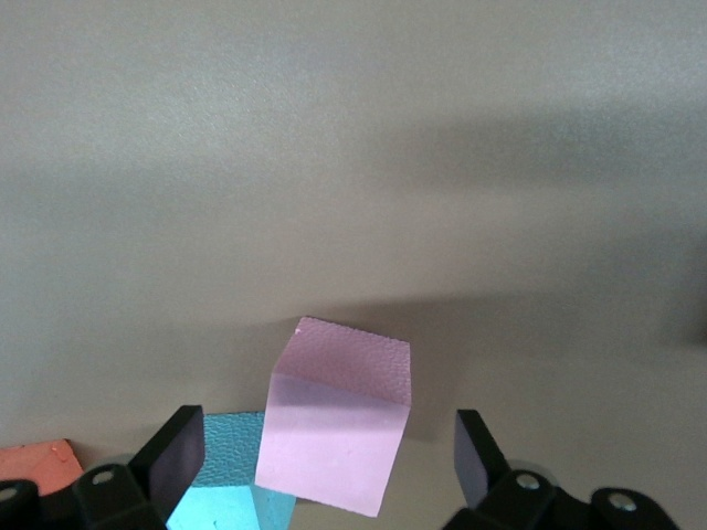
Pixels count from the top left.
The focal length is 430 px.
Input: What is the Euclidean distance from the gripper fingertips to the light blue block at (227, 475)?
Output: ~7.8 cm
Input: up or down in the cam view to aim at the orange block at (39, 464)
Output: Down
Input: What is the distance that the fingertips are from the tilted pink block at (337, 425)?
Output: ~1.9 cm
Input: How far does the TCP still need to travel forward to reach the level of the orange block at (39, 464)?
Output: ~8.6 cm
